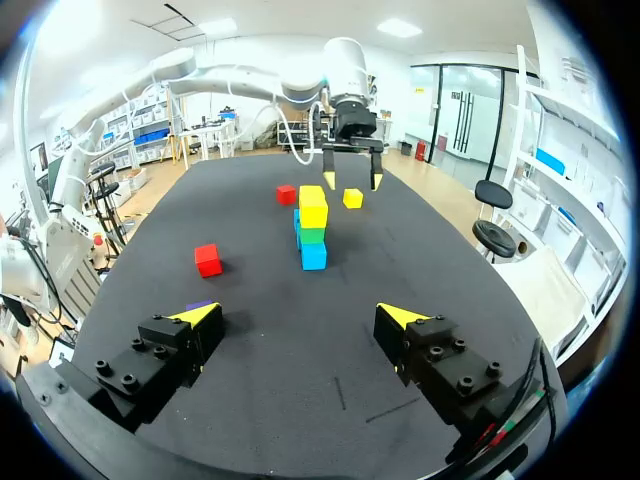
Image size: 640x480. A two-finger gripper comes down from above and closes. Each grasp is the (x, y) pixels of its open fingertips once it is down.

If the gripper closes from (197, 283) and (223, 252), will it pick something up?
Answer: Yes

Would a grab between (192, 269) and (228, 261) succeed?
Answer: Yes

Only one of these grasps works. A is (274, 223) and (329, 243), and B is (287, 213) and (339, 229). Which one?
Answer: B

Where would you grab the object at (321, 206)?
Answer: [[291, 219], [331, 218]]

